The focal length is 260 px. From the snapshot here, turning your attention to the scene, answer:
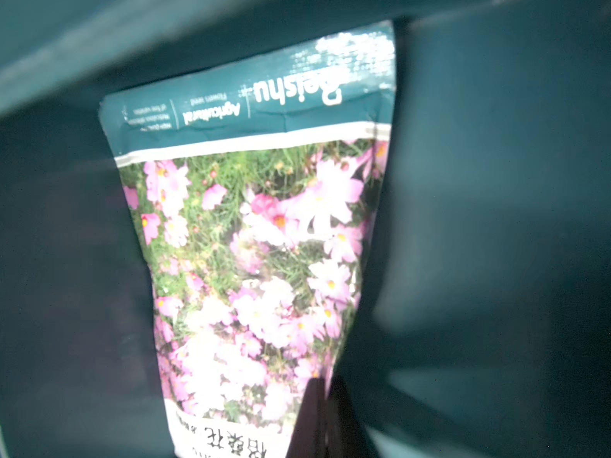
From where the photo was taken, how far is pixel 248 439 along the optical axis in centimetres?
11.1

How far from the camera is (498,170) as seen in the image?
0.226ft

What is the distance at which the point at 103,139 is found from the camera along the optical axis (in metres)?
0.11

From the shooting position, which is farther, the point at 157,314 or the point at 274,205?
the point at 157,314

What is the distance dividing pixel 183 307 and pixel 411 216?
99 millimetres

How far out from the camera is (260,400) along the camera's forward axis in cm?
10.5

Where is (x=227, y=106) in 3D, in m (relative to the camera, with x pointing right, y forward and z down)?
(-0.026, 0.091, -0.038)

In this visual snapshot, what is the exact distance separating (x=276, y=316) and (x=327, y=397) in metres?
0.03

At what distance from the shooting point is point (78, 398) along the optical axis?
0.10 meters

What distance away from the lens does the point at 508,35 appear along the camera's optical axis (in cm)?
6.1

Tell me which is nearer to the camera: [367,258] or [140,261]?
[367,258]

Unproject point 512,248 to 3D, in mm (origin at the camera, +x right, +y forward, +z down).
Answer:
(60, 73, 5)

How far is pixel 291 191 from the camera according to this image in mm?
88

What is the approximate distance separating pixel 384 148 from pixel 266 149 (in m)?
0.04

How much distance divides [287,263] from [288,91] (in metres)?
0.05

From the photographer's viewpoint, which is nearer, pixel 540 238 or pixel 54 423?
pixel 540 238

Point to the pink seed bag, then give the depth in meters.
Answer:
[250, 259], 0.098 meters

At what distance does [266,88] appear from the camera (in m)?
0.09
